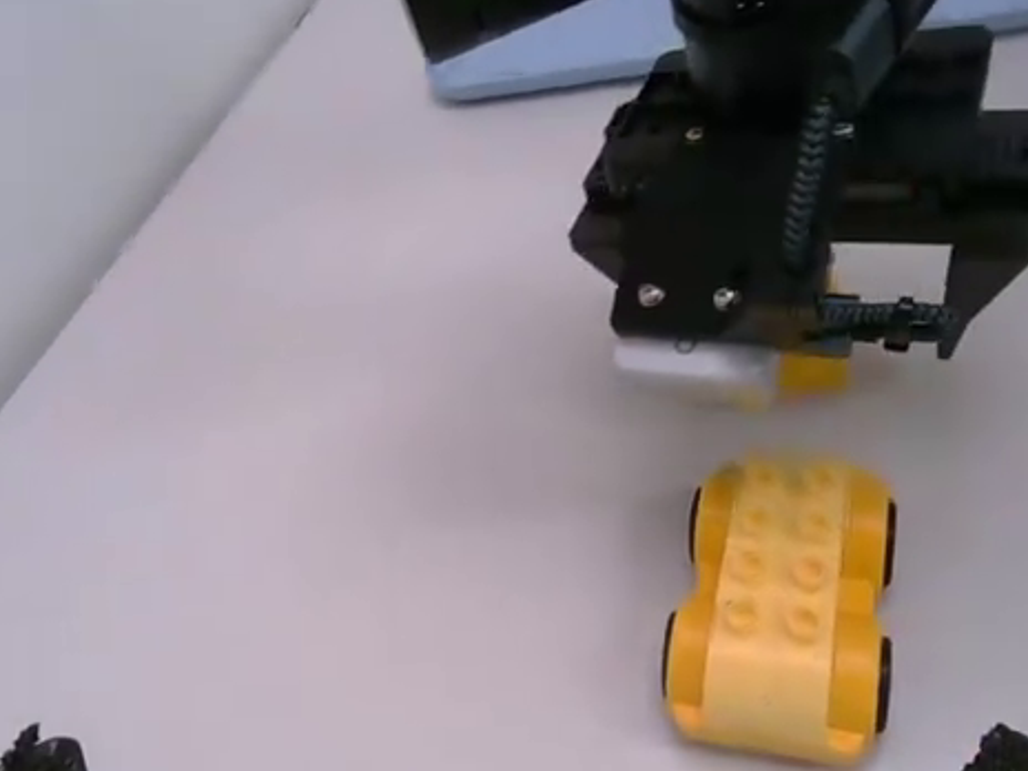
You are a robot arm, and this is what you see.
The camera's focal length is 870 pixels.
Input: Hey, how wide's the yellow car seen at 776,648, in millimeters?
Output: About 54 mm.
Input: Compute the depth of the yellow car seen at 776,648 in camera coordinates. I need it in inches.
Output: Close to 9 in.
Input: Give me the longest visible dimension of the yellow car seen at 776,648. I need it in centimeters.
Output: Around 9 cm, longest side.
